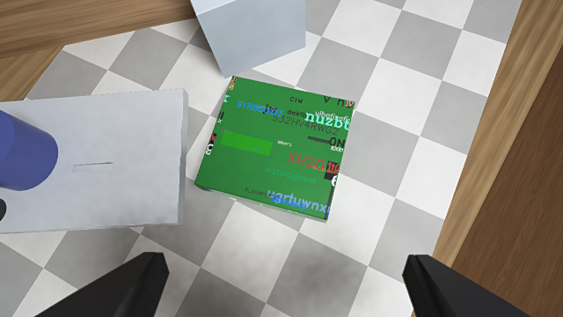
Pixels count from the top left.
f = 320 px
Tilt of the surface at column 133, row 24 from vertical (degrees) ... 0
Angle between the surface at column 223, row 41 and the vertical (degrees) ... 0
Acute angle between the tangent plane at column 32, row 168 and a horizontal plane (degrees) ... 90
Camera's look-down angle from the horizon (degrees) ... 73
